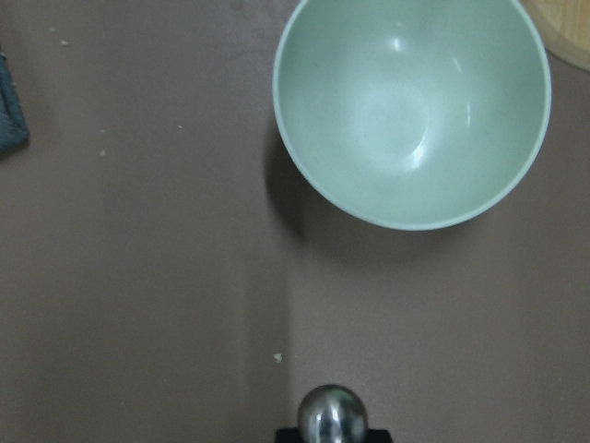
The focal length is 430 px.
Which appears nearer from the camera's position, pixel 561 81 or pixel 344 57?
pixel 344 57

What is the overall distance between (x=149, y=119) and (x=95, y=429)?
18.1 cm

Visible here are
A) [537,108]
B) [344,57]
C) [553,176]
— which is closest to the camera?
[537,108]

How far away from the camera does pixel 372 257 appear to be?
25.5 cm

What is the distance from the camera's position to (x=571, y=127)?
263 millimetres

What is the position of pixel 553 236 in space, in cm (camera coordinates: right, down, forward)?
(15.8, 1.0, 26.2)

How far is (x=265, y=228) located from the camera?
0.824ft

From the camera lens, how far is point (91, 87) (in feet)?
0.80

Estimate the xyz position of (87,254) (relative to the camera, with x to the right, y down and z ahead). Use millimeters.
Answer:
(-120, 20, 245)

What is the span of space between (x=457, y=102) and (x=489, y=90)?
1.9 cm

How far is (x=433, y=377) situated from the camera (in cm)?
25.7

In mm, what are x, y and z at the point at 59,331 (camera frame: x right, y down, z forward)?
(-136, 64, 244)

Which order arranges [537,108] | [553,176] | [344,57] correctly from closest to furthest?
[537,108], [344,57], [553,176]

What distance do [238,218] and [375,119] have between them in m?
0.10

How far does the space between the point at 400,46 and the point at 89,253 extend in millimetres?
215

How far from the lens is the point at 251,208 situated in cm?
25.1

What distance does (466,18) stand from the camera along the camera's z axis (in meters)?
0.22

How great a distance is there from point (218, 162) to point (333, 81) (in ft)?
0.27

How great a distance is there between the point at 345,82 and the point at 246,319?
149 mm

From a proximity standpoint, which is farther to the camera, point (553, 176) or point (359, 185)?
point (553, 176)

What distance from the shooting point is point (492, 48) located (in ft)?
0.73

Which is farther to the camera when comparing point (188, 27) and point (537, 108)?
point (188, 27)

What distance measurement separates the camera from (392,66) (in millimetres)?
249
